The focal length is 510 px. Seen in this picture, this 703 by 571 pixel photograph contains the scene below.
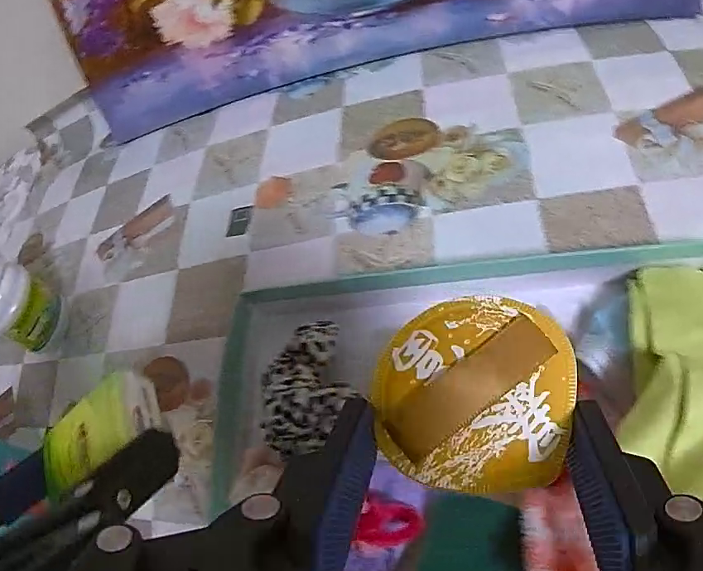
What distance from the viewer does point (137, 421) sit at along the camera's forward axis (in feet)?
0.573

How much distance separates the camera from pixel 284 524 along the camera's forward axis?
2.97 inches

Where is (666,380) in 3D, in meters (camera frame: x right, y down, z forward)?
(0.120, 0.039, 0.168)

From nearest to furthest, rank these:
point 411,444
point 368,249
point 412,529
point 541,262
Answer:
point 411,444 → point 412,529 → point 541,262 → point 368,249

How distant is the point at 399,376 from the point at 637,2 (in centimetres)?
39.3

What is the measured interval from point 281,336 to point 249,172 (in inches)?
6.01

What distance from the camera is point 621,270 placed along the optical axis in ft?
0.785

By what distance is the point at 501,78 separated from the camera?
0.349 m

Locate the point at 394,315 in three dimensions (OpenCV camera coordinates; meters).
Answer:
(0.024, 0.017, 0.286)

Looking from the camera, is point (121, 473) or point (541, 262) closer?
point (121, 473)

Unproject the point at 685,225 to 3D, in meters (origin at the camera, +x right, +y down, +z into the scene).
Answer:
(0.192, -0.036, 0.248)

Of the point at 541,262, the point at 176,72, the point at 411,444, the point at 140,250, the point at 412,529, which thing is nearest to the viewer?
the point at 411,444

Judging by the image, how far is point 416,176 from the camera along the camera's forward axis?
332 millimetres

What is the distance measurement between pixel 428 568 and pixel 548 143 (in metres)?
0.263

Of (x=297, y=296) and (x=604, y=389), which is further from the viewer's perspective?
(x=297, y=296)

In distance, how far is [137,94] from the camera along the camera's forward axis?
456mm

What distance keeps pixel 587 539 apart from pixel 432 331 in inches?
4.35

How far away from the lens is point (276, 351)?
30.4cm

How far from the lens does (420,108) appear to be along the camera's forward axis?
14.22 inches

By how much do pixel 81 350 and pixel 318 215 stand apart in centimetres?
23.2

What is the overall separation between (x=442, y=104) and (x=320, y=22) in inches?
5.25

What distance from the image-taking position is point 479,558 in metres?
0.187

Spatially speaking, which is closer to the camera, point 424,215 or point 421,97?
point 424,215
